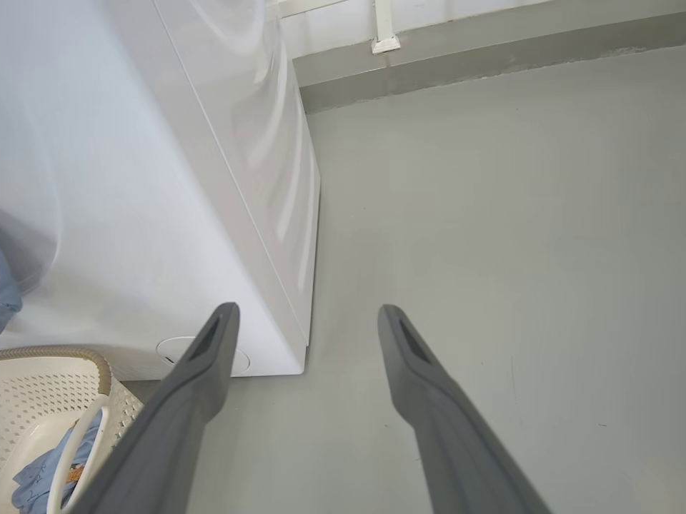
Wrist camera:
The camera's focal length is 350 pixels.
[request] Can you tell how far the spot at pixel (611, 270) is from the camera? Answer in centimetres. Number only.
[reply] 45.1
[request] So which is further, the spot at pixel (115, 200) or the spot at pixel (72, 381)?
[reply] spot at pixel (72, 381)
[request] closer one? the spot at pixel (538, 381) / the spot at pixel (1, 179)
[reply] spot at pixel (1, 179)
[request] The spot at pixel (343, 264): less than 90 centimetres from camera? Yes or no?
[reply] Yes.
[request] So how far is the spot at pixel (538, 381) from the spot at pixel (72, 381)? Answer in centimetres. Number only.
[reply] 53.4
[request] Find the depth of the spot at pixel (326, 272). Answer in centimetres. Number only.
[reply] 52.9
